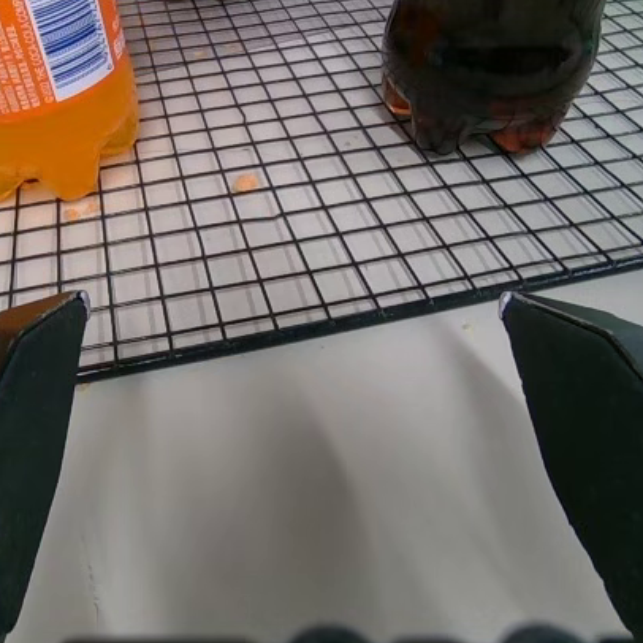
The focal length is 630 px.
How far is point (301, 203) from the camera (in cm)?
19.0
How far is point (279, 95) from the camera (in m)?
0.24
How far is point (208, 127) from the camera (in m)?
0.22
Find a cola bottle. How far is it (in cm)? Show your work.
Pixel: (499, 29)
Edges: (385, 26), (601, 26)
Span in pixels = 601 − 385 = 216 px
Actual span ≈ 5.9 cm
Distance = focal length × actual span ÷ span in pixels = 630 × 5.9 ÷ 216 = 17.2 cm
